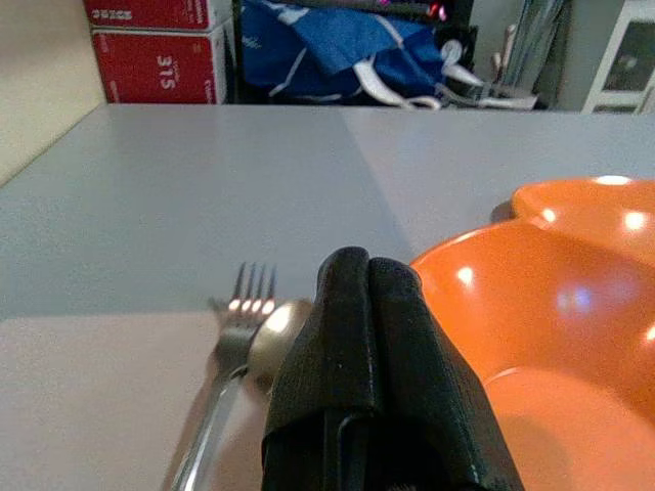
Operator: Work out whether the spot at pixel x=116, y=35 or the spoon at x=275, y=332 is the more distant one.
Robot: the spot at pixel x=116, y=35
Operator: Please report the distance between the lens and the fork at x=241, y=313.
Robot: 24.0 cm
Operator: How much distance separates the camera from the spot at pixel x=86, y=216?
Robot: 32.5 cm
Operator: From the camera's point of view, is the spot at pixel x=273, y=53 or the spot at pixel x=88, y=429 farther away?
Robot: the spot at pixel x=273, y=53
